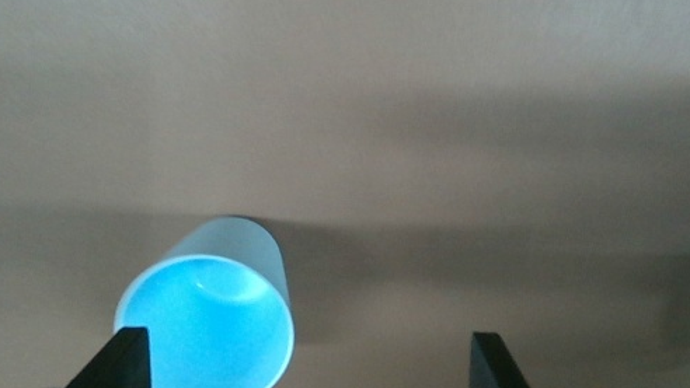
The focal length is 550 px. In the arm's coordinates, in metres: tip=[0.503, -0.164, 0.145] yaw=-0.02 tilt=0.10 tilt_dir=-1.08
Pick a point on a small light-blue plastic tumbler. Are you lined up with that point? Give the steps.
Small light-blue plastic tumbler: at (211, 304)
Where the gripper would land: (313, 217)
Gap right in the picture ≈ -0.061 m
Gap up in the picture ≈ -0.049 m
Picture right, in the arm's axes = (cos(yaw), sin(yaw)) = (cos(-0.02), sin(-0.02)) = (1.000, -0.020)
Picture up, in the arm's axes = (-sin(yaw), cos(yaw)) = (0.020, 1.000)
Move = gap right * picture right + gap up * picture up = -0.061 * (1.000, -0.020) + (-0.049) * (0.020, 1.000) = (-0.062, -0.048) m
Target = tip + move = (0.503, -0.164) + (-0.062, -0.048) = (0.441, -0.212) m
Distance to move = sqrt((-0.062)^2 + (-0.048)^2) = 0.078 m
Lined up (within 0.02 m)? 0.078 >= 0.02, so no
